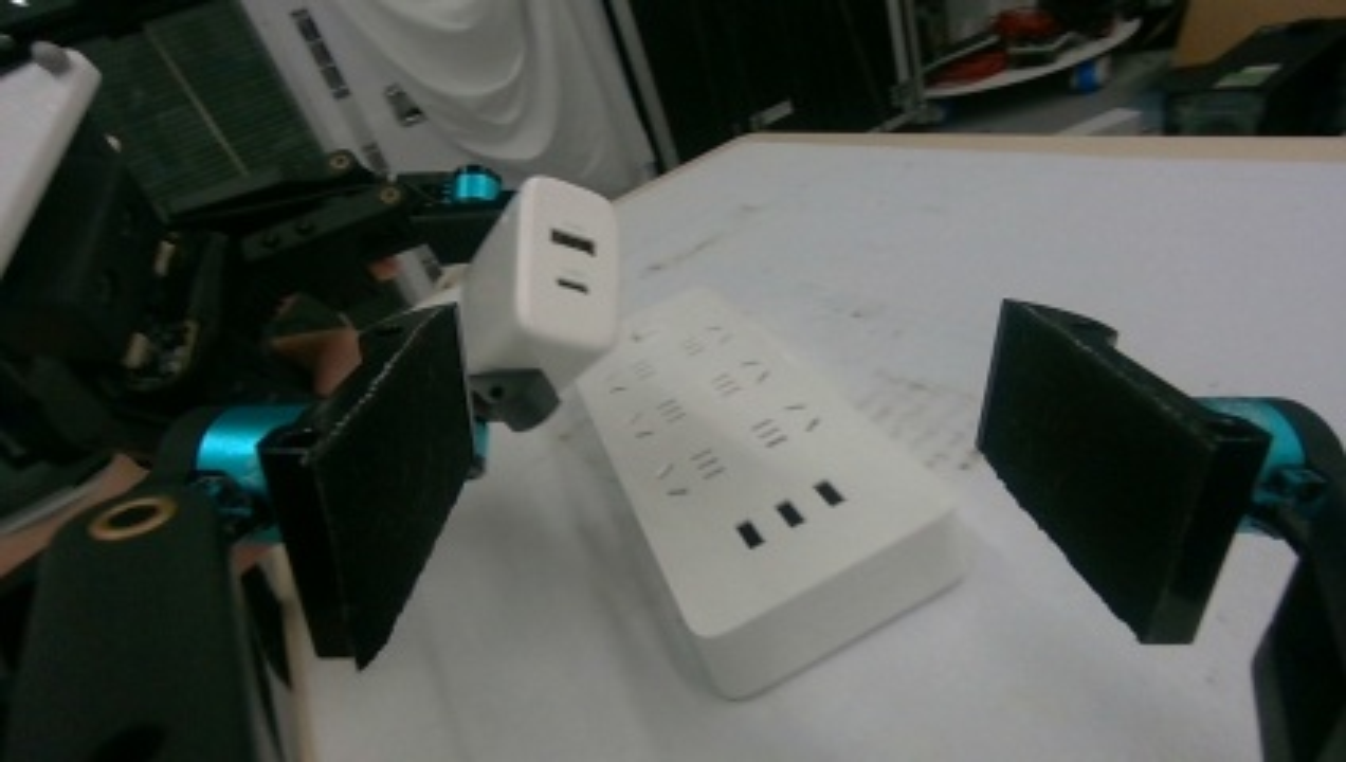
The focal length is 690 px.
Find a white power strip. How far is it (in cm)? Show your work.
Position in the image: (747, 477)
Edge pixels: (642, 531), (864, 420)
Size in pixels = √((864 - 642)² + (531 - 420)²) = 248 px
Physical size ≈ 8.5 cm
Distance = focal length × physical size / size in pixels = 690 × 8.5 / 248 = 23.6 cm
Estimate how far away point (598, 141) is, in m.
1.827
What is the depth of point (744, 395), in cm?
27.5
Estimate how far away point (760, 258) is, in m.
0.455
